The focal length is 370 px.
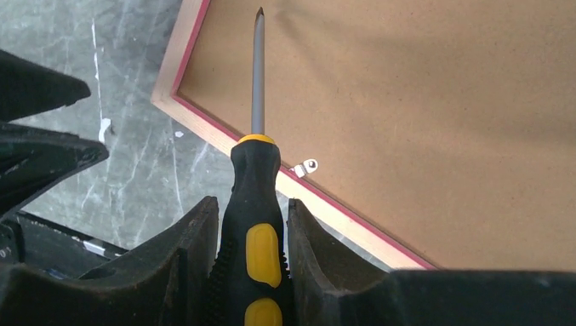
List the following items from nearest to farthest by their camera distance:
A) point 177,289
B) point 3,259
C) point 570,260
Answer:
point 177,289, point 570,260, point 3,259

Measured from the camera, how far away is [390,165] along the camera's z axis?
0.234 metres

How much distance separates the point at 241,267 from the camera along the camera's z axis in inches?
4.23

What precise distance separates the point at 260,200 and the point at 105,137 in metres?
0.255

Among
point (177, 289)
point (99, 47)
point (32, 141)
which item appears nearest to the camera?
point (177, 289)

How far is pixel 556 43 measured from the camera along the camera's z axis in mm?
190

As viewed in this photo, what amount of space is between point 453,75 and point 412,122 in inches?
1.32

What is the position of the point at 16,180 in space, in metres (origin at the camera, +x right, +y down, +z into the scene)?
(-0.143, 0.009, 0.185)

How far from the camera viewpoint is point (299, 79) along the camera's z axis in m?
0.236

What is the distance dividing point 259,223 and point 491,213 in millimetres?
169

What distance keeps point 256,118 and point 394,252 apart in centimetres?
13.9

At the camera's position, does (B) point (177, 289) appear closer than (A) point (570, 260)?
Yes

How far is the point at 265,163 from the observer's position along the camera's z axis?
144mm

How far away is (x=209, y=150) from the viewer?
11.44 inches

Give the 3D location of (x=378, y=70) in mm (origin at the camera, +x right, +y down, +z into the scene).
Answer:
(53, -55, 220)

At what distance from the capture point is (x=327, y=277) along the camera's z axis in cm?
7.2

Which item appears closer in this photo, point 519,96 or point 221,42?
point 519,96

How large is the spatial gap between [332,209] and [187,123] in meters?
0.120

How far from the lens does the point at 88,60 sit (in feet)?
1.004

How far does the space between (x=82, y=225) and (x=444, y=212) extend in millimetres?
349

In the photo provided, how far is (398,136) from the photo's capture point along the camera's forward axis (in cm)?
22.7

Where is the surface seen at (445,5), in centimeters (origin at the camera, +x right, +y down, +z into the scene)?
(8.3, -8.4, 19.9)

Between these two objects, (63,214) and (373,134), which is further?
(63,214)
